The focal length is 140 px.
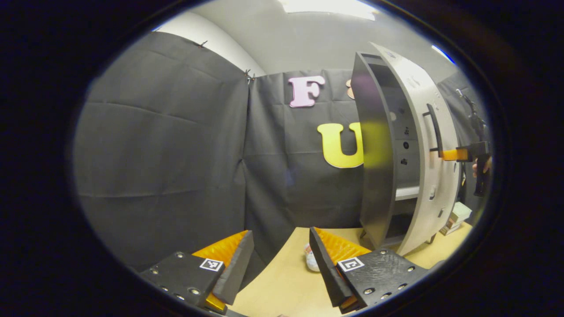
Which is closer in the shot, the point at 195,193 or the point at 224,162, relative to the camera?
the point at 195,193

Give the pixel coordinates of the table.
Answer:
(282,286)

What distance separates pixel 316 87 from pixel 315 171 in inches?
29.35

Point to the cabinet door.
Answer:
(434,145)

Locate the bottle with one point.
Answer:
(311, 257)

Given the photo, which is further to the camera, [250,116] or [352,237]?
[250,116]

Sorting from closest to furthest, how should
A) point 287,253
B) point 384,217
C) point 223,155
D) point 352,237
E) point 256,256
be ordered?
point 384,217, point 287,253, point 352,237, point 223,155, point 256,256

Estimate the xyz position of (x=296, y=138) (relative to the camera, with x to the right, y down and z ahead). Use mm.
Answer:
(103, -170, 954)

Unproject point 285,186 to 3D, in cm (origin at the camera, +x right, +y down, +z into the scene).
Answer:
(3.0, 20.5, 95.4)

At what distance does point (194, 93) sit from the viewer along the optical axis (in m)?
0.610

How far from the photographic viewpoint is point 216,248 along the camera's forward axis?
0.095 metres

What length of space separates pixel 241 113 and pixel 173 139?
0.614m

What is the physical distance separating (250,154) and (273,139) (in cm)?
21.0

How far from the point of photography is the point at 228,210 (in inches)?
32.49

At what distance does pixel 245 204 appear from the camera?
1.009m

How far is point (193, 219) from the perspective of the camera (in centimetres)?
57.3

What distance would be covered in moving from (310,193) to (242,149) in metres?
0.604

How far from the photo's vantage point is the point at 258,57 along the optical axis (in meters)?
1.922

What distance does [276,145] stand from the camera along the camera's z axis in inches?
38.49

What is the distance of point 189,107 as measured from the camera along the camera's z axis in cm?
59.2
